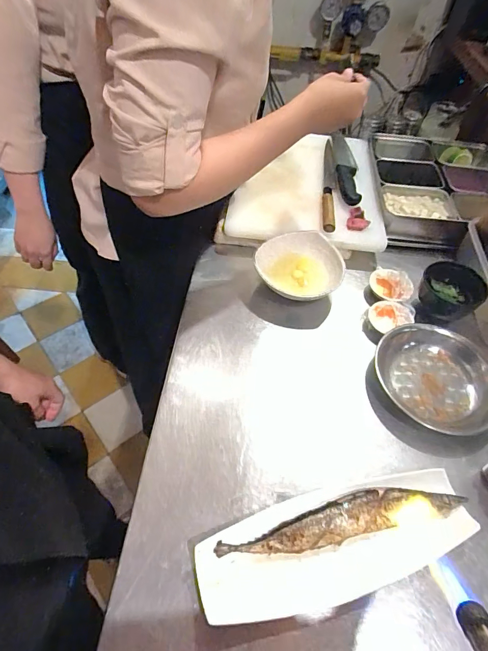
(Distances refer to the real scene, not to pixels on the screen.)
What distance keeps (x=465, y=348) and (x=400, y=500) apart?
10.08 inches

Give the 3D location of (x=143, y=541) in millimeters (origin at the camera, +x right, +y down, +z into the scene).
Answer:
(-108, 234, 399)

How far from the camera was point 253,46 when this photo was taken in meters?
0.427

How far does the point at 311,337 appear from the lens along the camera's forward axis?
0.586 metres

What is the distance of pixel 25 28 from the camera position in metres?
0.558

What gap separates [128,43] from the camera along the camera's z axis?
33.8 cm

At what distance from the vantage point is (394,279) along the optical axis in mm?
633

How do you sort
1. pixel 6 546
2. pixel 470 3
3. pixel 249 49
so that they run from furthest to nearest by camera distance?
pixel 470 3, pixel 249 49, pixel 6 546

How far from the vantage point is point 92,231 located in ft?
2.099

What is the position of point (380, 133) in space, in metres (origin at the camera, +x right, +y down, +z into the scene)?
(0.323, -0.455, 0.871)

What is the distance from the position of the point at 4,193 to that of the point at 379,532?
226.1 centimetres

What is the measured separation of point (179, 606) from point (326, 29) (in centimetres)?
144.6

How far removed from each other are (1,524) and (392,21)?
1486mm

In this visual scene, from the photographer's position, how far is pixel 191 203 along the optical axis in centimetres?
45.0

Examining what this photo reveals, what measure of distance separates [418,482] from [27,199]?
769mm

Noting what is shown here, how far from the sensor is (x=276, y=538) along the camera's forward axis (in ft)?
1.270

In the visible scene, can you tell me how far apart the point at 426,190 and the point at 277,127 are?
417 millimetres

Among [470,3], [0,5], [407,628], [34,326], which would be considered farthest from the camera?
[34,326]

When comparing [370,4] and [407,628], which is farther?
[370,4]

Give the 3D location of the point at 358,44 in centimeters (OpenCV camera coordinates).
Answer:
(35.5, -86.9, 113.9)

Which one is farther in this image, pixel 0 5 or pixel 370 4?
pixel 370 4

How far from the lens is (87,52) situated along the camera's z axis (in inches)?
16.03

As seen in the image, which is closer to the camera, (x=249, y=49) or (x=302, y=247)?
(x=249, y=49)
